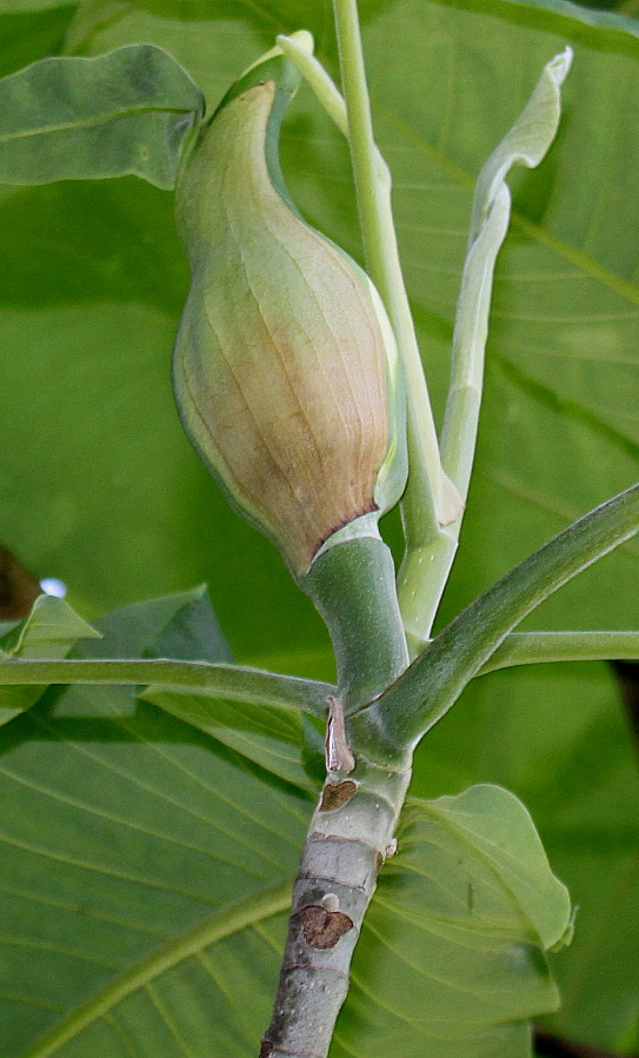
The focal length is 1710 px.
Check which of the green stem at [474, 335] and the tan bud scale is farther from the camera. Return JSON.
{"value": "green stem"}
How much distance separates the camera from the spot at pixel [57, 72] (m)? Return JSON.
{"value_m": 0.308}
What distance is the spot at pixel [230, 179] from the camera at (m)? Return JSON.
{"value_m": 0.292}
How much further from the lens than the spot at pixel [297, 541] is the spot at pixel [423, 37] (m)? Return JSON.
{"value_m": 0.116}
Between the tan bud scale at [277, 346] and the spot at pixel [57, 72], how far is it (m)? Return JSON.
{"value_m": 0.078}
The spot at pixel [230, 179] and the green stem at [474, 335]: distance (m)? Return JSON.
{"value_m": 0.056}
